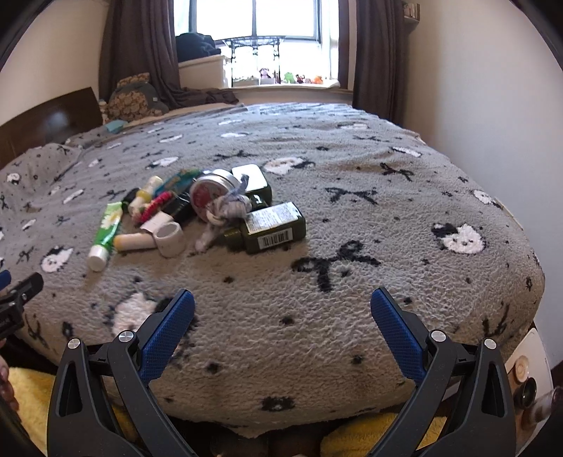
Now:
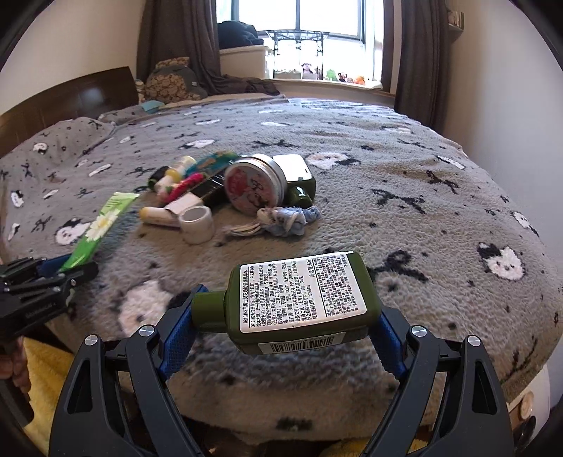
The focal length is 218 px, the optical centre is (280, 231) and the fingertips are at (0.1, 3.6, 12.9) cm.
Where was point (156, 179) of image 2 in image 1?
[129, 201]
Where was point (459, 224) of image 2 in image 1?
[413, 209]
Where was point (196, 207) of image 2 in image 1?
[168, 224]
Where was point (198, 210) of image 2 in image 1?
[169, 226]
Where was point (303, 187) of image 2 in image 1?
[260, 194]
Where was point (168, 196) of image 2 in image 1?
[142, 216]
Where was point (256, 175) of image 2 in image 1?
[217, 189]
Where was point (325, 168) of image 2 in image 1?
[281, 174]
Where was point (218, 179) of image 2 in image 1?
[184, 196]
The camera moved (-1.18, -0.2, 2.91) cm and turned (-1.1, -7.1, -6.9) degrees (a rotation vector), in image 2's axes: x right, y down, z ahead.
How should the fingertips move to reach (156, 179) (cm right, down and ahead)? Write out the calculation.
In image 1: (129, 201)
Lens distortion: too large to triangulate
Depth by eye ≈ 28.2 cm
Right of the camera ≈ -18.7 cm
Down from the camera ≈ -7.9 cm
From the fingertips = (right, down, depth) - fingertips = (-18.7, -7.9, 28.2) - (0.1, 3.6, 12.9) = (-18.8, -11.5, 15.3) cm
Between the fingers? no
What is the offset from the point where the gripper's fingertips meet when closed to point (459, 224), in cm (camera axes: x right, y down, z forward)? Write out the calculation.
In image 1: (413, 209)
Lens distortion: too large to triangulate
Depth by eye ≈ 21.6 cm
Right of the camera ≈ 23.8 cm
Down from the camera ≈ -0.9 cm
From the fingertips = (right, down, depth) - fingertips = (23.8, -0.9, 21.6) - (0.1, 3.6, 12.9) = (23.7, -4.5, 8.7) cm
Between the fingers? no
